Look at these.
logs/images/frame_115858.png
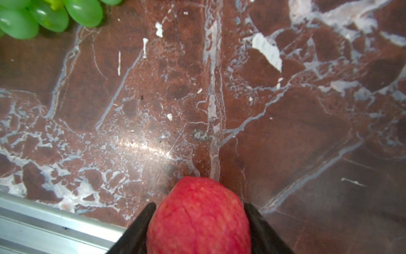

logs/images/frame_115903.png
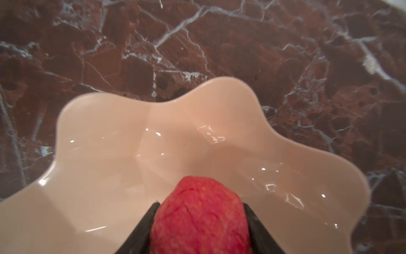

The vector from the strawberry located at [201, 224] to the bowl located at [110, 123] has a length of 0.082 meters.
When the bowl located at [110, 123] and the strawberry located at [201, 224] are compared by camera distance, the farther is the bowl.
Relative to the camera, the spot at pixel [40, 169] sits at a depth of 0.142 meters.
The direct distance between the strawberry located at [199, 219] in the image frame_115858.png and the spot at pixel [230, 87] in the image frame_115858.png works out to 0.077 meters.
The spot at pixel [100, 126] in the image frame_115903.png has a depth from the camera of 0.096 meters.
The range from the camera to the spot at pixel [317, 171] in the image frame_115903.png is 0.098 meters.
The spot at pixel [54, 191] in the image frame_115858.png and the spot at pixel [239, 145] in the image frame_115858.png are 0.158 meters apart.
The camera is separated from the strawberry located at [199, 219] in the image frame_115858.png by 0.067 meters.
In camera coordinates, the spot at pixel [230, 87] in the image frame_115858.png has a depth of 0.099 meters.
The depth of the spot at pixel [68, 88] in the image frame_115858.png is 0.108 meters.
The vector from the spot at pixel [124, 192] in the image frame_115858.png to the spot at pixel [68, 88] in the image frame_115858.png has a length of 0.086 meters.
